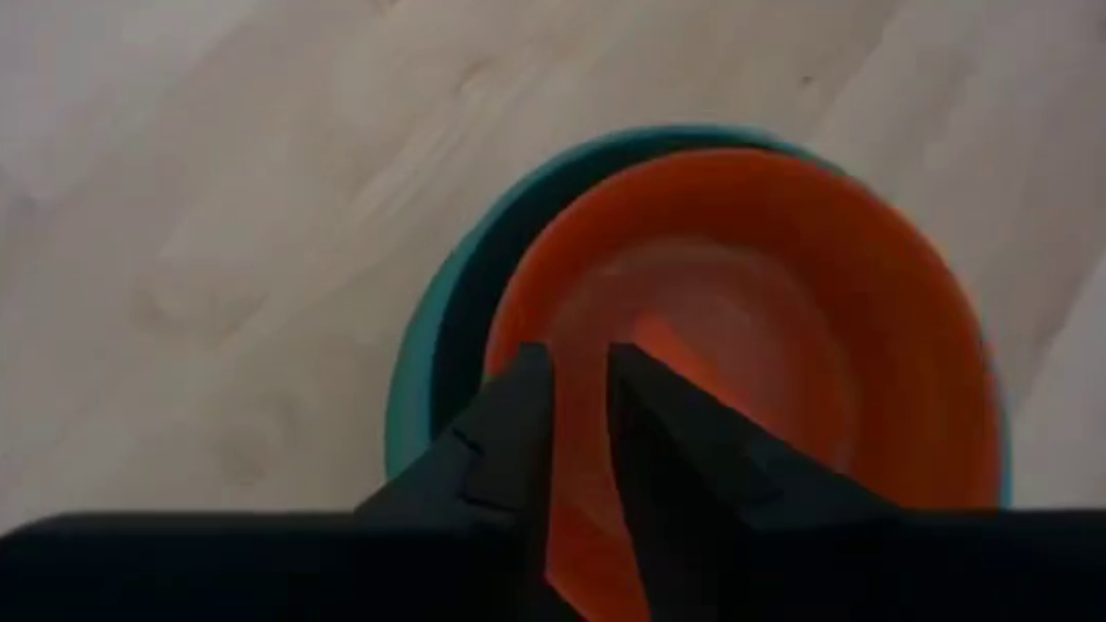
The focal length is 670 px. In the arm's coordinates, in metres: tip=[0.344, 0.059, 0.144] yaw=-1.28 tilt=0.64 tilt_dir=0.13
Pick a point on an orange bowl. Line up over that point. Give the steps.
Orange bowl: pixel (747, 325)
Where the gripper would land: (508, 416)
Error right in the picture ≈ 0.059 m
Error up in the picture ≈ 0.021 m
Picture right, in the arm's axes = (cos(yaw), sin(yaw)) = (cos(-1.28), sin(-1.28)) = (0.287, -0.958)
Picture up, in the arm's axes = (-sin(yaw), cos(yaw)) = (0.958, 0.287)
Move = error right × picture right + error up × picture up = 0.059 × (0.287, -0.958) + 0.021 × (0.958, 0.287) = (0.037, -0.050) m
New position = tip + move = (0.344, 0.059) + (0.037, -0.050) = (0.381, 0.009) m
Distance to move = √(0.037² + (-0.050)²) = 0.062 m
Lined up already (within 0.02 m)? 0.062 ≥ 0.02, so no
